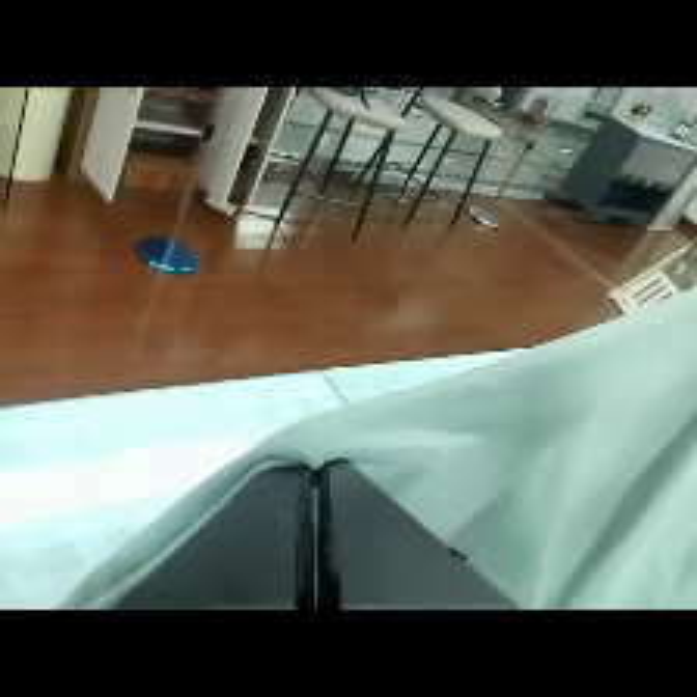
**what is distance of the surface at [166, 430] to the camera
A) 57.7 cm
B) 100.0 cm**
B)

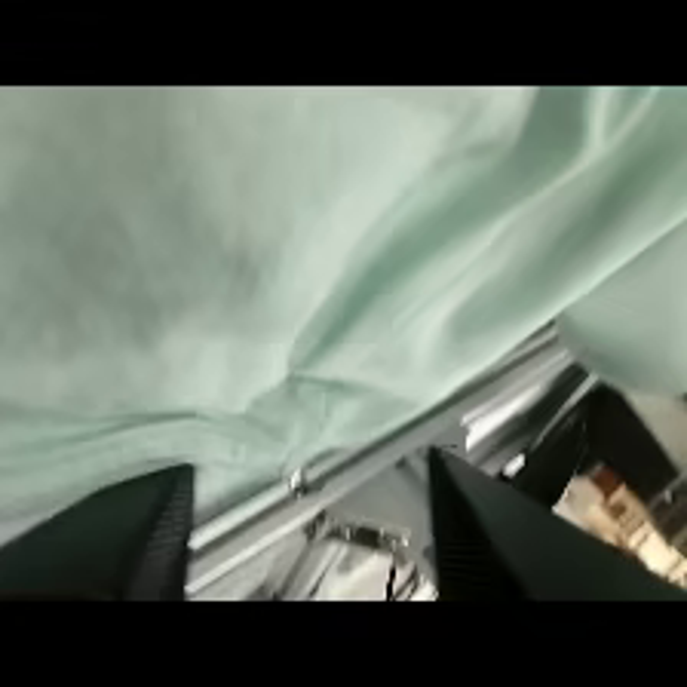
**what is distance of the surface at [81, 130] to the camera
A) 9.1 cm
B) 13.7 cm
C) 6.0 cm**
A)

